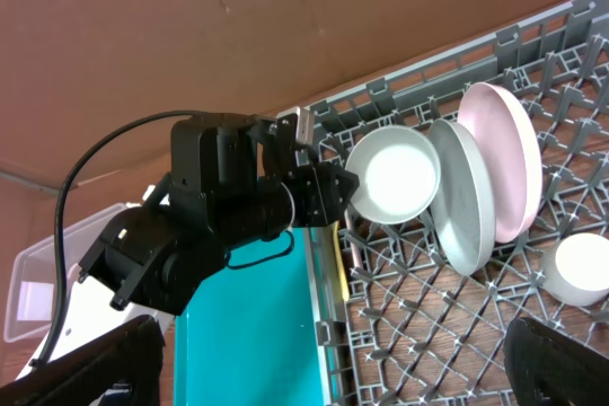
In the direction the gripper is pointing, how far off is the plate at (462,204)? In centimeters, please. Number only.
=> 33.1
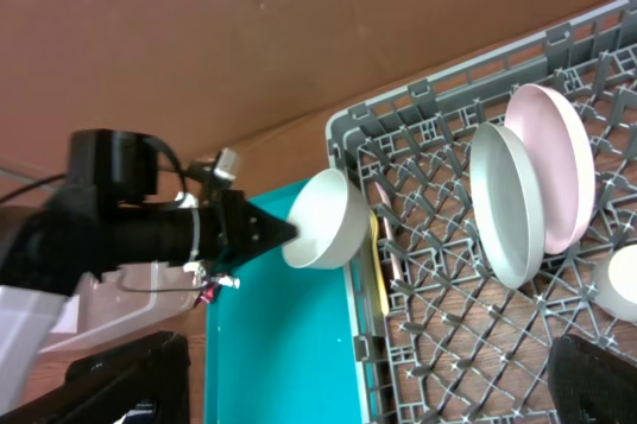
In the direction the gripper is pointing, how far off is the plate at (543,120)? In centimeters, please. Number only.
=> 35.1
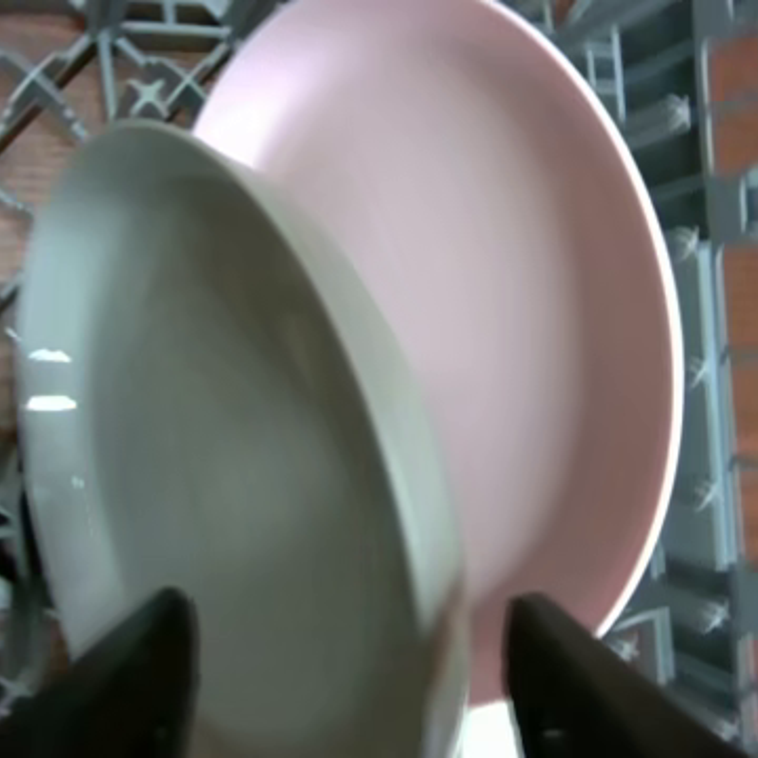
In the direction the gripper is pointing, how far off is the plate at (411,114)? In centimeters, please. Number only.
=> 11.3
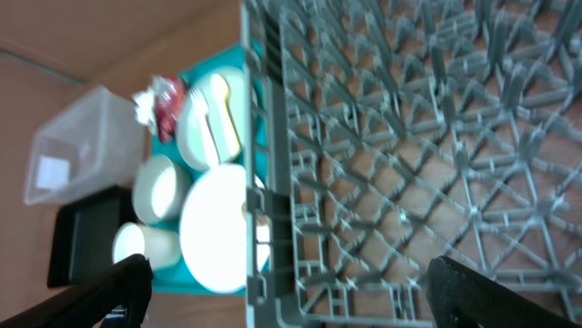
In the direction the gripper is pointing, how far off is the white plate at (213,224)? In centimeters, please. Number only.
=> 32.3
